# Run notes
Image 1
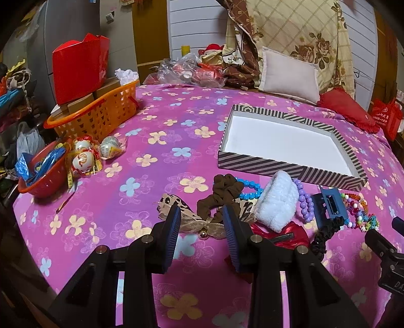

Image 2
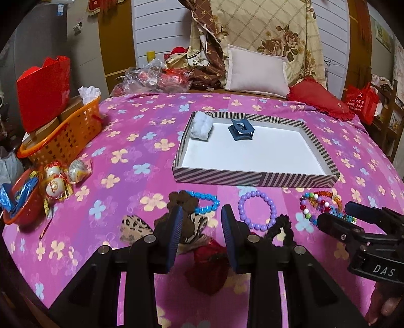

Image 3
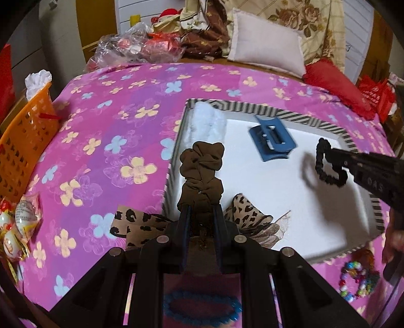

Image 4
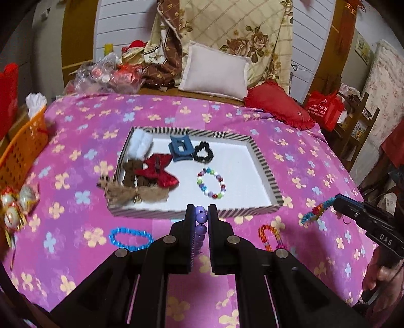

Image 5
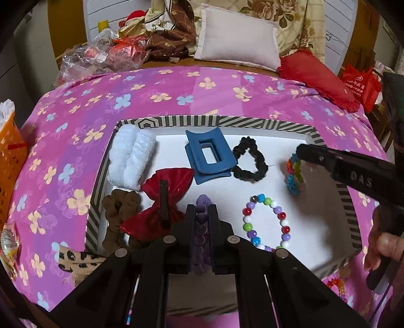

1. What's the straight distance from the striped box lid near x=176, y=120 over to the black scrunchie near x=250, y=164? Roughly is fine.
A string stretched from the striped box lid near x=176, y=120 to the black scrunchie near x=250, y=164 would measure 5 in.
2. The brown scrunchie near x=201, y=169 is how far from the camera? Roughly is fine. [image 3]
The range from the camera to the brown scrunchie near x=201, y=169 is 5 in.
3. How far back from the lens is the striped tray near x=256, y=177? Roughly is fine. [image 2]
From where the picture was taken, the striped tray near x=256, y=177 is about 10 in away.
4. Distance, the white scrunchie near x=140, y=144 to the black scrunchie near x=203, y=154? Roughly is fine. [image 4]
The direct distance between the white scrunchie near x=140, y=144 and the black scrunchie near x=203, y=154 works out to 6 in.
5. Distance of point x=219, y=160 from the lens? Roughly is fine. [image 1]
By my estimate, point x=219, y=160 is 10 in from the camera.
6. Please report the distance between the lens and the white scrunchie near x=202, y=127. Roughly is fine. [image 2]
The distance between the lens and the white scrunchie near x=202, y=127 is 14 in.
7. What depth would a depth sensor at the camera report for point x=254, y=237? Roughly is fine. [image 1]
Point x=254, y=237 has a depth from the camera of 3 in.
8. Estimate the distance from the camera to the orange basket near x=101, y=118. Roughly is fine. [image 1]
The distance from the camera to the orange basket near x=101, y=118 is 14 in.
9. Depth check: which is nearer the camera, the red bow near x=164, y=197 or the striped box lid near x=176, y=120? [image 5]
Out of the red bow near x=164, y=197 and the striped box lid near x=176, y=120, closest to the camera is the red bow.
